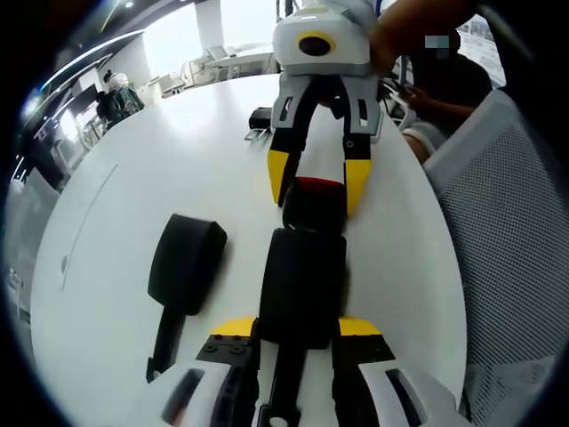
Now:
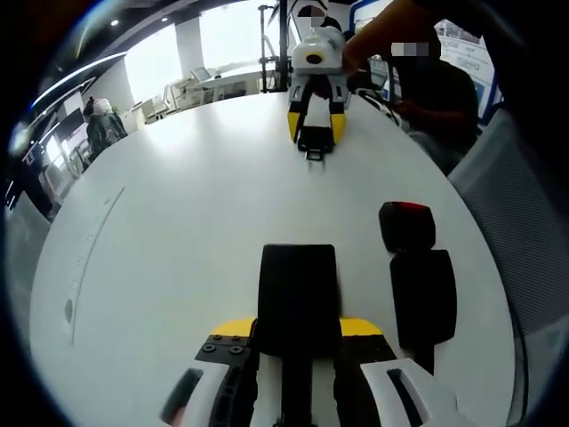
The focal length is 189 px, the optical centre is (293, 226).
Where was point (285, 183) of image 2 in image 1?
[226, 157]
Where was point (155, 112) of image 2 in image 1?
[172, 87]
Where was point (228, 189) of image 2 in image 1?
[182, 161]
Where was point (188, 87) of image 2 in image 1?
[206, 64]
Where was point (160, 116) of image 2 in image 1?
[177, 91]
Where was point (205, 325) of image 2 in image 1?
[133, 268]
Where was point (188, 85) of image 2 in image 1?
[207, 62]
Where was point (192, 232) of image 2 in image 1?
[147, 197]
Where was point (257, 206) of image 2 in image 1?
[195, 177]
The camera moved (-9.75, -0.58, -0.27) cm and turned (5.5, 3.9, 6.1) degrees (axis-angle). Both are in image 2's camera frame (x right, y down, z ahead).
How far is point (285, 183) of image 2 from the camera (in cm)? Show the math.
Match in image 1: (226, 157)
Lens distortion: too large to triangulate
Depth by eye ≈ 21.7 cm
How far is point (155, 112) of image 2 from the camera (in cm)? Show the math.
Match in image 1: (172, 87)
Lens distortion: too large to triangulate
Depth by eye ≈ 214.0 cm
